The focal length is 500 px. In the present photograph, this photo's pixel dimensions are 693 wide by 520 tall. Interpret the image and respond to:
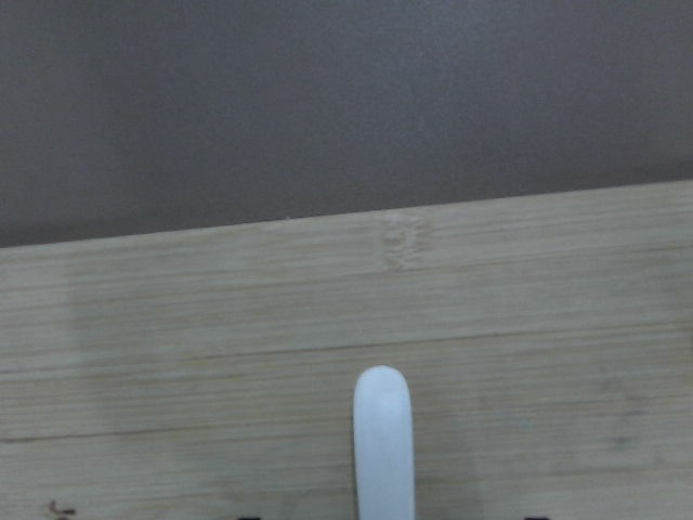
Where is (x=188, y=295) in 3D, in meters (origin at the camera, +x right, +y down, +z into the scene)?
(-0.053, 0.012, 0.166)

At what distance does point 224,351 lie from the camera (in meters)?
0.165

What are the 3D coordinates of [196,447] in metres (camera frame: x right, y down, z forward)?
(-0.050, 0.063, 0.167)

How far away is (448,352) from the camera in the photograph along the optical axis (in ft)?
0.529

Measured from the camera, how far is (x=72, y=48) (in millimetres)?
175

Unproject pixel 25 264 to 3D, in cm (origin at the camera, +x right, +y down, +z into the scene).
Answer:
(-10.9, 0.2, 16.9)

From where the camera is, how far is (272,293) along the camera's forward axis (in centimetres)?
16.4

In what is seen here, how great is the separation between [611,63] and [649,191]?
0.043m

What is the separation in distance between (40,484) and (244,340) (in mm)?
87

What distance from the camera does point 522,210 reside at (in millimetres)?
158

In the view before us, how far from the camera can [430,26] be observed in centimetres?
16.7

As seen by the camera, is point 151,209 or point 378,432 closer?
point 378,432

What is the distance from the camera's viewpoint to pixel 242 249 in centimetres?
16.4

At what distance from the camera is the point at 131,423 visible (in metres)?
0.168

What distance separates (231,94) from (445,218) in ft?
0.278

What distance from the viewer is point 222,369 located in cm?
16.6

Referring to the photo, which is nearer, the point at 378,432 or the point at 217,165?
the point at 378,432

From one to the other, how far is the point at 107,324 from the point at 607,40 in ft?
0.617

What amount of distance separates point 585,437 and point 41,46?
22.6 cm

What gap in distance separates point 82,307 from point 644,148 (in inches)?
7.55
